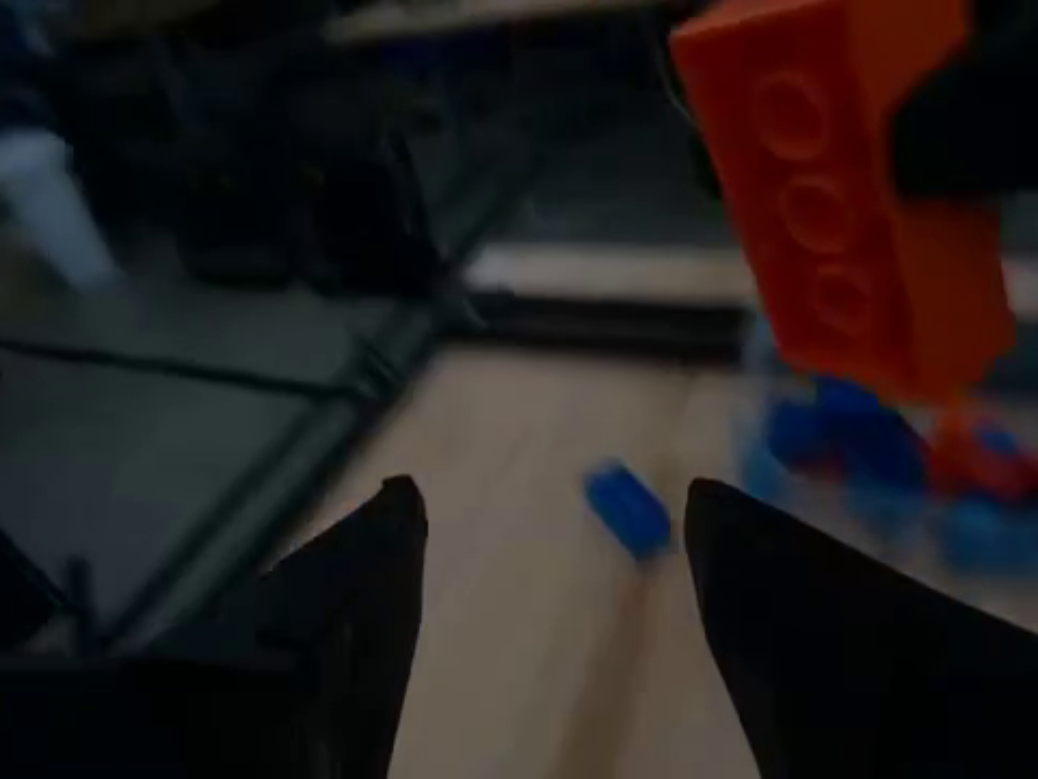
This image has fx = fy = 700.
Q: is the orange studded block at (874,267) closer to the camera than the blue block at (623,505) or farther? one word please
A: Closer
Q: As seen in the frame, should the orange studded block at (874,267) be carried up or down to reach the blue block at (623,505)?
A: Down
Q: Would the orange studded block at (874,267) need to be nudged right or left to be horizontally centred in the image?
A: Left
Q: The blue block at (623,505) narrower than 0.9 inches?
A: Nope
